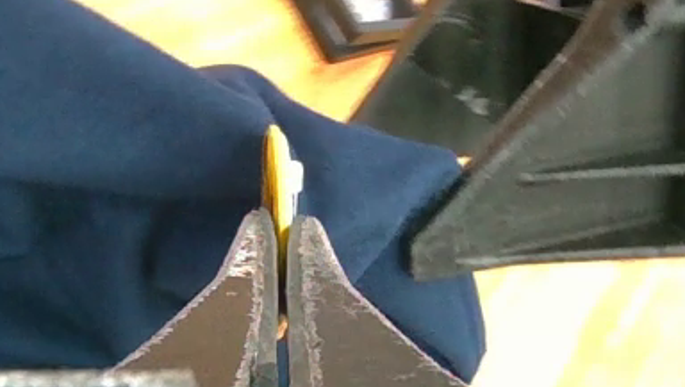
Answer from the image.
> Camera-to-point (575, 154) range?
20.0 centimetres
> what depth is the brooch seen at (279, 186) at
14.3 centimetres
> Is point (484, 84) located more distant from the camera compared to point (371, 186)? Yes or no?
Yes
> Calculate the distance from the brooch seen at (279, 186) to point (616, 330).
34.2 centimetres
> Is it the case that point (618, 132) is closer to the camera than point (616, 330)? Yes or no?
Yes
